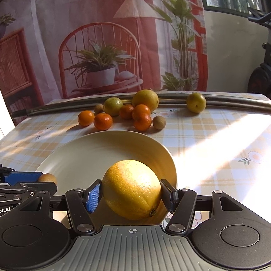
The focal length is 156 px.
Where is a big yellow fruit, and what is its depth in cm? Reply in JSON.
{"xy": [132, 188], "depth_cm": 11.1}
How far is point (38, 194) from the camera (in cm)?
8.1
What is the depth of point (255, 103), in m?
0.305
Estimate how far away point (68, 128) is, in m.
0.358
